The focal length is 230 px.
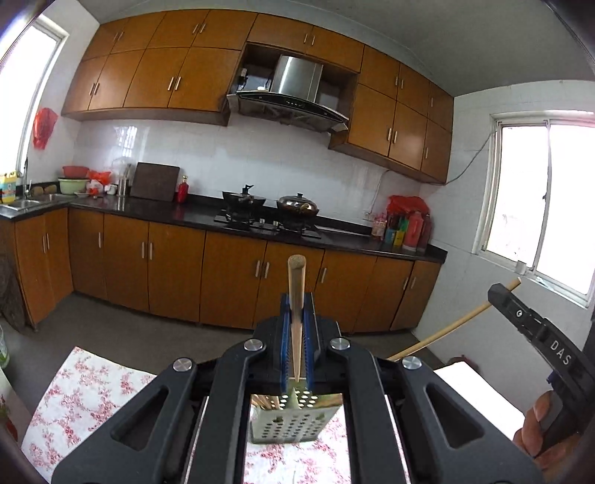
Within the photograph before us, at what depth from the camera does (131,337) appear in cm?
109.2

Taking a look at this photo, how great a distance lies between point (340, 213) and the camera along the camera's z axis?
2017 mm

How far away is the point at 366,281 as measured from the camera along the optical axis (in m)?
1.591

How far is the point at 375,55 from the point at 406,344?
248.5 centimetres

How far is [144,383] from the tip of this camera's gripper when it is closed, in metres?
0.443

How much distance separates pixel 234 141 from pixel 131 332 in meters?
1.609

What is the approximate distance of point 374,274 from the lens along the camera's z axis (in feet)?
5.214

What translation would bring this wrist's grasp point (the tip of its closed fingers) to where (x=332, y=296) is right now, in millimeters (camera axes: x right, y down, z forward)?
(249, 345, 1431)

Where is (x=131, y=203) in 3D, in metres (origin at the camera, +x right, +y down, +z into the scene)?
(-1.179, -0.272, 1.315)

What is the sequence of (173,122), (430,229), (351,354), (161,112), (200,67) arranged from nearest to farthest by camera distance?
1. (351,354)
2. (200,67)
3. (161,112)
4. (173,122)
5. (430,229)

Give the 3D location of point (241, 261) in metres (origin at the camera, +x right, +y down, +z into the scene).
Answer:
(-0.332, 0.120, 1.358)

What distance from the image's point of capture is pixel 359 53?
4.341 feet

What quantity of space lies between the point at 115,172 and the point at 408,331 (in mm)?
3048

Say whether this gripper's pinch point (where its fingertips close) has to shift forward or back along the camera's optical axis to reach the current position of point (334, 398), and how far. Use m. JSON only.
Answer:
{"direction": "forward", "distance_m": 0.156}

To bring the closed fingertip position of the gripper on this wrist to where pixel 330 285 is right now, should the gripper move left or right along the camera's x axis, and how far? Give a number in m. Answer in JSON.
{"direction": "right", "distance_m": 0.225}

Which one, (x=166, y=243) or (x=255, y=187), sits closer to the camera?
(x=166, y=243)

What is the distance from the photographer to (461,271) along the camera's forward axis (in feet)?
5.007

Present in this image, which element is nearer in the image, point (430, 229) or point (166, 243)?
point (166, 243)

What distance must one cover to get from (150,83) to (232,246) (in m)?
1.347

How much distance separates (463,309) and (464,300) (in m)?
0.079

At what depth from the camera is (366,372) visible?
0.063m

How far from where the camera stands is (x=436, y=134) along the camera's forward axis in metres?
1.640

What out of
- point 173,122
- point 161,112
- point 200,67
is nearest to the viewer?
point 200,67

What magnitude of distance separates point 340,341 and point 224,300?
1.449 metres

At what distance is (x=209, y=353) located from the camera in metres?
1.234

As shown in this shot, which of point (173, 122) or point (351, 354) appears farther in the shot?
point (173, 122)

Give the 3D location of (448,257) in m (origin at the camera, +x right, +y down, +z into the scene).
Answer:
(1.323, 0.138, 1.687)
